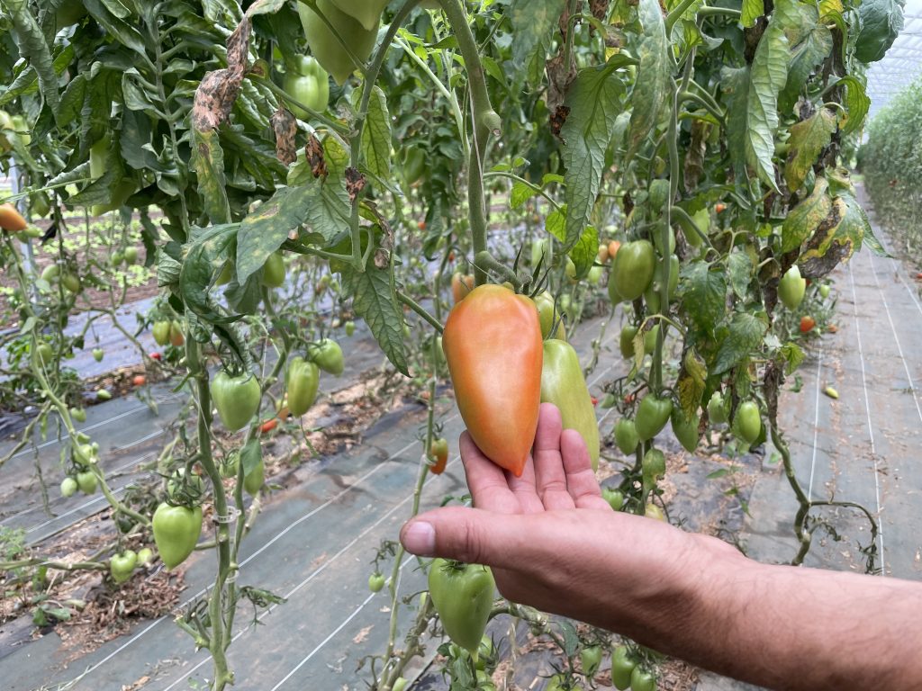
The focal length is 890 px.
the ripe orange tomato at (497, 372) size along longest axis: 13.9 cm
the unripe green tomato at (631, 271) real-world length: 8.3 cm
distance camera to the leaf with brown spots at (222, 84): 57.8 cm
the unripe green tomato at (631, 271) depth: 107.3 cm
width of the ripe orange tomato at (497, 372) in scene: 6.8 cm
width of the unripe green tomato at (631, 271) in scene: 5.0 cm
